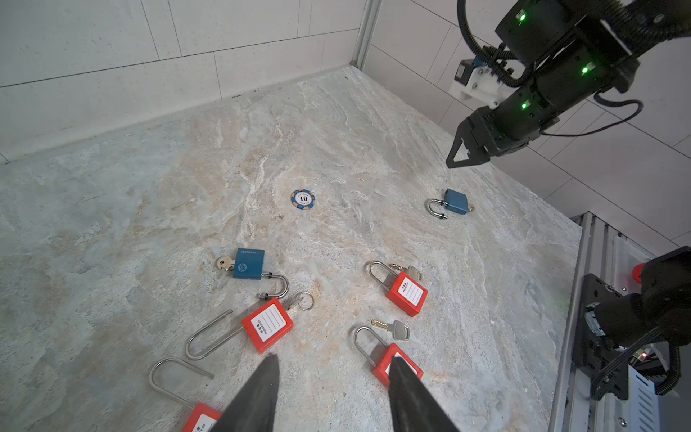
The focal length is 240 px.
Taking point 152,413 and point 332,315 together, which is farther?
point 332,315

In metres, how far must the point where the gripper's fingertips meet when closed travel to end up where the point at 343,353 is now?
0.217

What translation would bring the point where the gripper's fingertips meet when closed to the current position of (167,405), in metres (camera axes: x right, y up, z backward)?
(-0.158, -0.107, -0.137)

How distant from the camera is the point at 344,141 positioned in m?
0.516

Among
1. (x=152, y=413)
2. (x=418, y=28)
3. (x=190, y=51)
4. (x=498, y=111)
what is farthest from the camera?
(x=418, y=28)

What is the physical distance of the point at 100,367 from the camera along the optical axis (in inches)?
9.24

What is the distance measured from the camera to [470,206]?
19.52 inches

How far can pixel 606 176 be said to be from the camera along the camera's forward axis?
536 mm

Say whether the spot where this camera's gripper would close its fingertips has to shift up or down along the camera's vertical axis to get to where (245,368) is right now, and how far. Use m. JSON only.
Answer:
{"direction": "down", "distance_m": 0.089}

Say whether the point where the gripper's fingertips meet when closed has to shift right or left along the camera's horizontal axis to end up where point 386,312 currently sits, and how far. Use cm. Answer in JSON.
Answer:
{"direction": "right", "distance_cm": 7.3}

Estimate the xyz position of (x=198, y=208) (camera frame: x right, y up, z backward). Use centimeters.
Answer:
(-19.6, 2.8, -35.1)

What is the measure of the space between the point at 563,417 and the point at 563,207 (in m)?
0.499

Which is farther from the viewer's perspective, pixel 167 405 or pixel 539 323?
pixel 539 323

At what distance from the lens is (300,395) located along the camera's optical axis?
259 millimetres

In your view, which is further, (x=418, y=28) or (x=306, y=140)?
(x=418, y=28)

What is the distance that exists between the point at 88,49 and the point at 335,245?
43.3cm

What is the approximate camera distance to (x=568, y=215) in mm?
613

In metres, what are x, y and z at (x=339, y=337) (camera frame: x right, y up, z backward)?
(0.008, -0.126, -0.300)

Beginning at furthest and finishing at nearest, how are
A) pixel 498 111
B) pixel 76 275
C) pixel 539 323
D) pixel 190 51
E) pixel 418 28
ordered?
1. pixel 418 28
2. pixel 190 51
3. pixel 539 323
4. pixel 498 111
5. pixel 76 275

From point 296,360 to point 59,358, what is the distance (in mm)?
227

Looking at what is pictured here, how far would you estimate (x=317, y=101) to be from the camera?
0.574 m

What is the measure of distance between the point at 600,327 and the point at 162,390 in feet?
1.961

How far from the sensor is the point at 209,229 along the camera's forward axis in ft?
1.111

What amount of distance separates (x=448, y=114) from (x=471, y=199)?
30.1 centimetres

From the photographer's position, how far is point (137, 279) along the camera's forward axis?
0.284m

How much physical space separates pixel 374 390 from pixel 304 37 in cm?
69.0

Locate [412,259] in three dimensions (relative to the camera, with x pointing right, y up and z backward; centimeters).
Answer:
(12.7, -4.7, -38.9)
